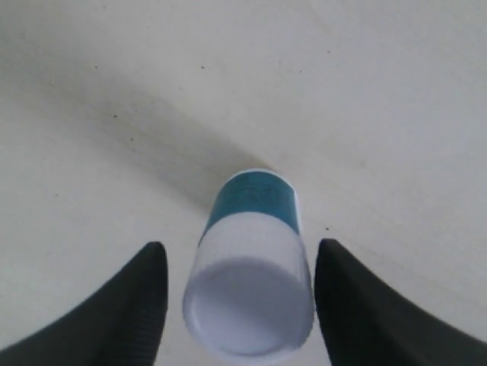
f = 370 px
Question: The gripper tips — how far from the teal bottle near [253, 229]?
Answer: 17 mm

